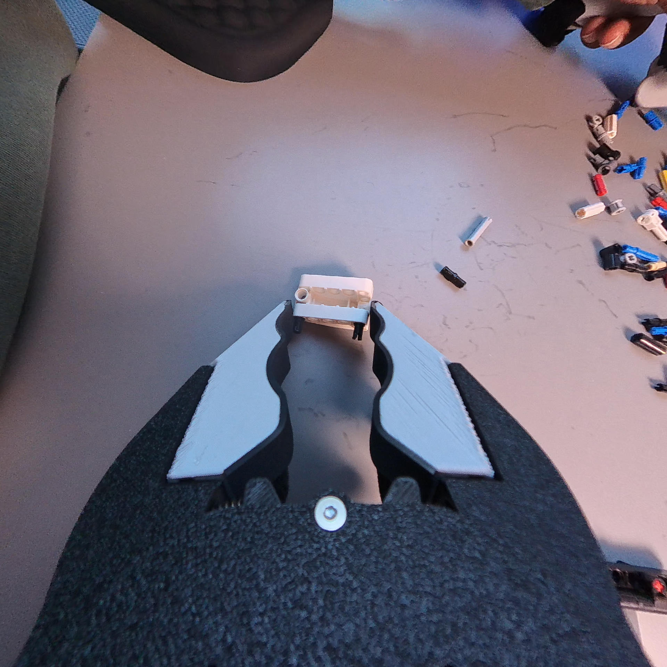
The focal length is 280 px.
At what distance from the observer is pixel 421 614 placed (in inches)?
1.60

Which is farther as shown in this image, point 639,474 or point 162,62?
point 162,62

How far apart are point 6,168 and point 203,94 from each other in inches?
4.51

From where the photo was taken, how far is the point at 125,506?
0.184 ft

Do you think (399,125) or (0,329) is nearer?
(0,329)

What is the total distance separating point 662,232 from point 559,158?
0.276 ft

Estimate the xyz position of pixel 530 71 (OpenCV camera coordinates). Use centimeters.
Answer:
(15.2, -20.3, 21.6)

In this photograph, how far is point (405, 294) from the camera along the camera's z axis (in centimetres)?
16.5

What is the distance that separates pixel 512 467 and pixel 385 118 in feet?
0.71

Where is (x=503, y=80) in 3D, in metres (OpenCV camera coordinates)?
(0.128, -0.190, 0.211)

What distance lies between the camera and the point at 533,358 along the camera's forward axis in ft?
0.54

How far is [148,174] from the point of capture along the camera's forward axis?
6.38 inches

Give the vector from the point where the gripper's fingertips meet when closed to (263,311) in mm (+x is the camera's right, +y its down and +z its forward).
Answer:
(-38, 2, 0)

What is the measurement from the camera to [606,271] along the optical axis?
0.602ft

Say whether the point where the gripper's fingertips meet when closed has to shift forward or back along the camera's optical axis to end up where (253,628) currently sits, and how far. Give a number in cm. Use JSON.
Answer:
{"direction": "back", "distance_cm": 11.3}

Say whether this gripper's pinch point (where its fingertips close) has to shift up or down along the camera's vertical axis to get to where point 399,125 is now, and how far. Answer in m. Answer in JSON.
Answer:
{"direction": "up", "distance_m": 0.128}

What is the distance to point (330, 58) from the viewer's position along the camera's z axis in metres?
0.20

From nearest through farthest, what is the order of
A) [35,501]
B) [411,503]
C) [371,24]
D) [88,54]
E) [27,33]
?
[411,503]
[35,501]
[27,33]
[88,54]
[371,24]

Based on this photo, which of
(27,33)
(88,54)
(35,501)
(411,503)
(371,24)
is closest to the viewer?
(411,503)

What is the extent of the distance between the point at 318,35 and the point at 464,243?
18.0 centimetres

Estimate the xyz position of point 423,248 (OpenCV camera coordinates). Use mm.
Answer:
(56, -53, 172)

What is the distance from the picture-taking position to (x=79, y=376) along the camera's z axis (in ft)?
0.44

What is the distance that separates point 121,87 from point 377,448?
0.25 m

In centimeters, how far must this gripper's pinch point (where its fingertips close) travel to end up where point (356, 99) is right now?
15.2

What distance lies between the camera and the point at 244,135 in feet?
0.57

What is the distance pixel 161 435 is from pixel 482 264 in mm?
185

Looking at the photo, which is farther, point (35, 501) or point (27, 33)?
point (27, 33)
